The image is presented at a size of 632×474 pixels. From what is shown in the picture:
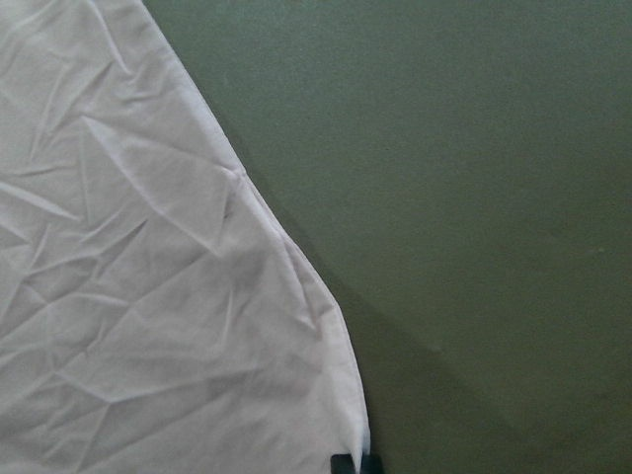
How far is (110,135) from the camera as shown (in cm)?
20.3

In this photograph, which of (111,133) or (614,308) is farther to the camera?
(111,133)

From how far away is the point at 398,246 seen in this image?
18.5 cm

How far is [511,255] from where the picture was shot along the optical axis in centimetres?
18.0

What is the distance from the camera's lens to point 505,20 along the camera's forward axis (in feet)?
0.631

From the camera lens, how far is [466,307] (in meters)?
0.179

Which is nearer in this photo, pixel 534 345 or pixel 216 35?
pixel 534 345

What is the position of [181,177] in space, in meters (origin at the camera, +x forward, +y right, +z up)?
(0.197, -0.059, 0.025)

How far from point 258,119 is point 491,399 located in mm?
147

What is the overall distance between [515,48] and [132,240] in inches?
7.12

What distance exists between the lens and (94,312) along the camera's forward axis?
7.64 inches

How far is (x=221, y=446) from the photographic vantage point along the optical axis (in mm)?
182

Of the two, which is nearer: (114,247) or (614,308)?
(614,308)

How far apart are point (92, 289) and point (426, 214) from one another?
144 mm

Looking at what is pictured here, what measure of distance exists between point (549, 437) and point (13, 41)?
11.29 inches

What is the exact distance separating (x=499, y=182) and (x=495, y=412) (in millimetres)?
89

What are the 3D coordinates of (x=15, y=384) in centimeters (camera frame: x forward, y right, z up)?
(19.4, -12.9, -6.4)

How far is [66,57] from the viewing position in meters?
0.210

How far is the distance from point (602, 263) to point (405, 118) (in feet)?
0.315

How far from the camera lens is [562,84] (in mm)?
186

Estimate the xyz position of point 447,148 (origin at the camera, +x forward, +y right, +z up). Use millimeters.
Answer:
(188, 54, 36)
